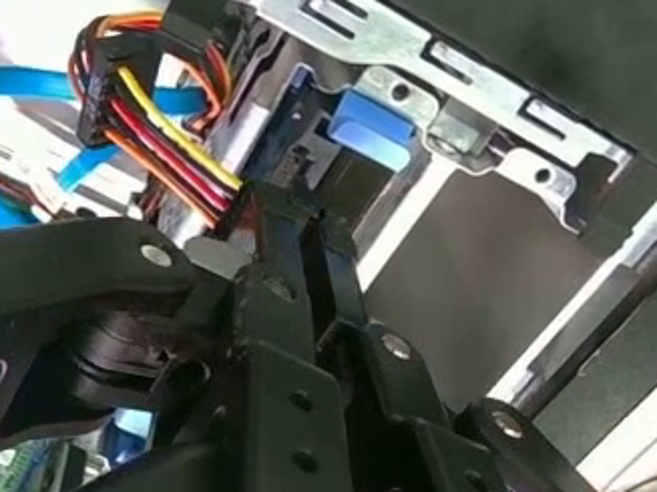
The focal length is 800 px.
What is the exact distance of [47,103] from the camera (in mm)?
310

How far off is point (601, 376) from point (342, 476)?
0.113 meters

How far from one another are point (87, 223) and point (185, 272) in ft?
0.050

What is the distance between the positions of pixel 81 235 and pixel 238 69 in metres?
0.130

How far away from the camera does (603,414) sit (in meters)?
0.186

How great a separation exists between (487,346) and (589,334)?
0.124ft

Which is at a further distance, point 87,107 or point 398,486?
point 87,107

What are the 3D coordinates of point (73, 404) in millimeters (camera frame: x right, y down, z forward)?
(-36, 23, 109)

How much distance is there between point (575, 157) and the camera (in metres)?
0.162

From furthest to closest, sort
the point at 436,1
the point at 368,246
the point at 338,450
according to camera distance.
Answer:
the point at 368,246 > the point at 436,1 > the point at 338,450

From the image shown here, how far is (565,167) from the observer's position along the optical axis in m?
0.173

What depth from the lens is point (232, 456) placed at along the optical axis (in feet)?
0.271

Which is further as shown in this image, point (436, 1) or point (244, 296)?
point (436, 1)

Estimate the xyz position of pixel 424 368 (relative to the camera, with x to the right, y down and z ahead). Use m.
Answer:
(0.015, 0.019, 0.128)

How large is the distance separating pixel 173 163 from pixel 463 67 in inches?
2.31

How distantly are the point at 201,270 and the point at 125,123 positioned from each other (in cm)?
5.5

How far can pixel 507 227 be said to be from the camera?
0.816 feet

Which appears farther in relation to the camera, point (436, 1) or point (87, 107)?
point (87, 107)

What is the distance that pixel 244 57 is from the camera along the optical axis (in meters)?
0.222

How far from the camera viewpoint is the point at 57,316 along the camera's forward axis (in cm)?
9.3

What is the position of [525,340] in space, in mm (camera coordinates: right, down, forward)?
(45, 22, 190)

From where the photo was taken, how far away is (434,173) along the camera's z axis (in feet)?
0.578

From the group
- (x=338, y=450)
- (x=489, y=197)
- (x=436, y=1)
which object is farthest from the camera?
(x=489, y=197)
